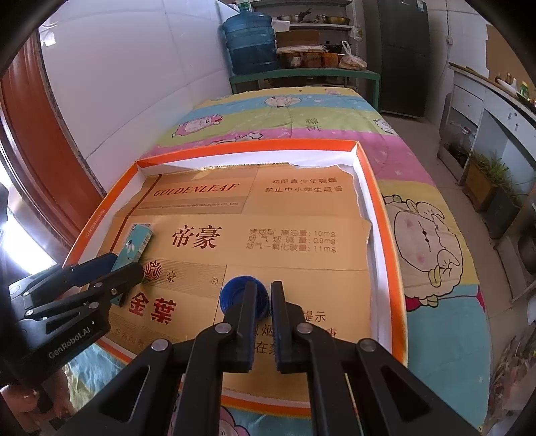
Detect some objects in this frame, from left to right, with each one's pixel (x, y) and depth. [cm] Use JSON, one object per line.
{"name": "blue plastic bottle cap", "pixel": [232, 293], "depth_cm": 12.7}
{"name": "brown cardboard sheet", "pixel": [306, 229], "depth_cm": 16.0}
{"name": "orange and white tray", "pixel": [388, 326], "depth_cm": 9.4}

